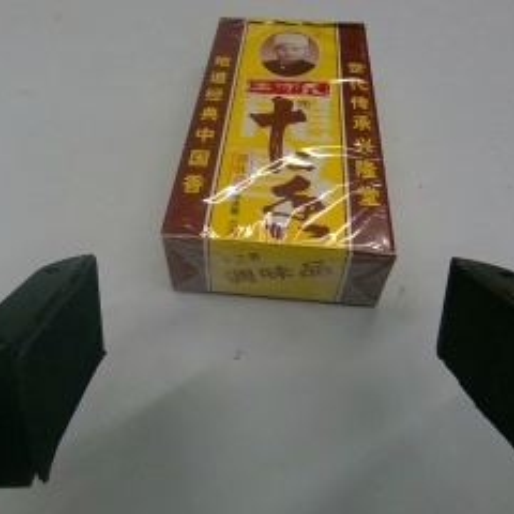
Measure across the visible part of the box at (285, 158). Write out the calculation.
Real size ≈ 5.8 cm
Edges: (183, 150), (381, 166)
Apparent size = √((381 - 183)² + (166 - 150)²) = 199 px
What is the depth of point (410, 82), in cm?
20.0
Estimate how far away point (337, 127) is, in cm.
14.3
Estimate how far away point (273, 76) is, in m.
0.162
